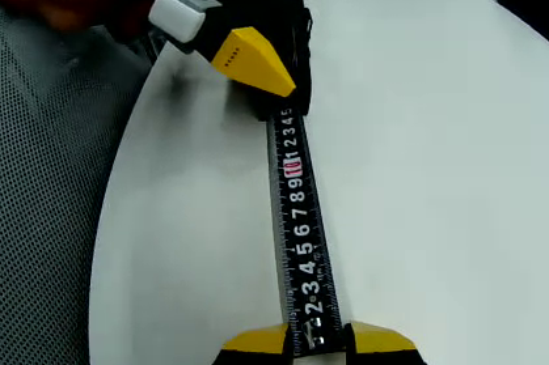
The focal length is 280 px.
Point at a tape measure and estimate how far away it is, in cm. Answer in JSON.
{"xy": [304, 268], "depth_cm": 12.7}
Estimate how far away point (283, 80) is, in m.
0.148
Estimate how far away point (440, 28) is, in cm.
26.7
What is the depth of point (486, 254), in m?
0.138
